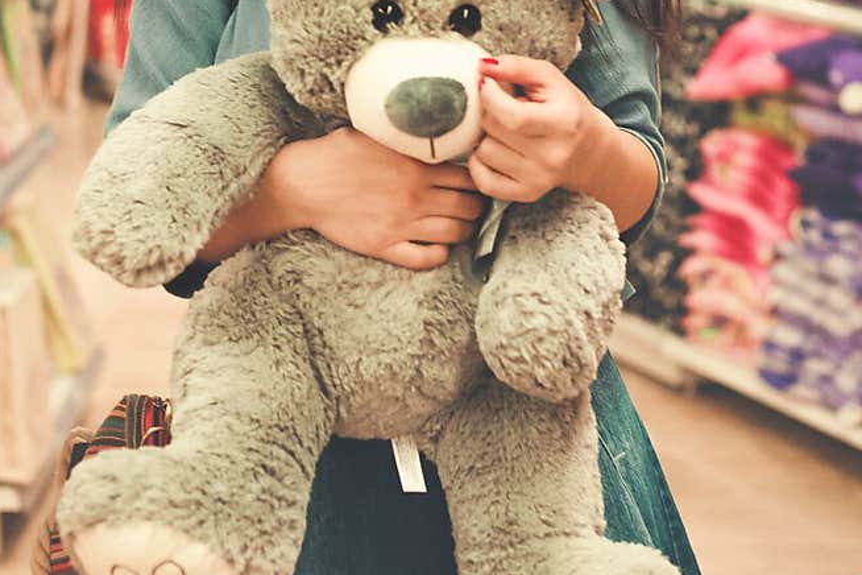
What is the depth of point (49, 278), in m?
3.547
